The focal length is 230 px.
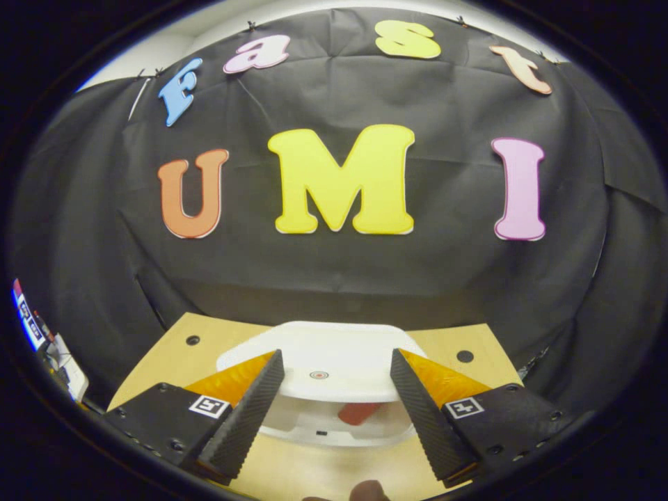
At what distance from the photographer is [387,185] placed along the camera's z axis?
476mm

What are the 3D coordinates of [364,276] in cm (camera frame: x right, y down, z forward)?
(7.7, 7.5, 55.9)

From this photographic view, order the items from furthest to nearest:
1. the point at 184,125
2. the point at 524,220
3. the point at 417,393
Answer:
the point at 184,125 > the point at 524,220 > the point at 417,393

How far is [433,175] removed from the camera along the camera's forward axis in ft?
1.464

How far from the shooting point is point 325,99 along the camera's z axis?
434 millimetres

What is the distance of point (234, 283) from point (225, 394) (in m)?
0.595

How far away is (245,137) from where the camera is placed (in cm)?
49.2

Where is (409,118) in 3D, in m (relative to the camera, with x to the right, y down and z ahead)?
(0.175, -0.357, 0.416)

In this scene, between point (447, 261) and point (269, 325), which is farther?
point (269, 325)

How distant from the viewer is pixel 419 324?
0.600 m

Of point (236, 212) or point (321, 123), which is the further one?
point (236, 212)

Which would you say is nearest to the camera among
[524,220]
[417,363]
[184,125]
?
[417,363]

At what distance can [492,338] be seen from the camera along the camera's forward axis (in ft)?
1.709

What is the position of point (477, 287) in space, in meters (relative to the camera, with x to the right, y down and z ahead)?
(0.397, 0.111, 0.515)

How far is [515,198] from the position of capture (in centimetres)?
39.0

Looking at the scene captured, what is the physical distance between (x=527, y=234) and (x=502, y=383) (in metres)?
0.453

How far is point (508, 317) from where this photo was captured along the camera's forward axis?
0.532 m

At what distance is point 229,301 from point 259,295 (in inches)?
4.99

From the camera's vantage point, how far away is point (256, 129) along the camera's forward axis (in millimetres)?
481

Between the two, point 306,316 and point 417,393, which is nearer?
point 417,393

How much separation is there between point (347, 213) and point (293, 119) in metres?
0.312

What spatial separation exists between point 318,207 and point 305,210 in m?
0.033

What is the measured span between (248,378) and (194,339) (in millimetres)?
663
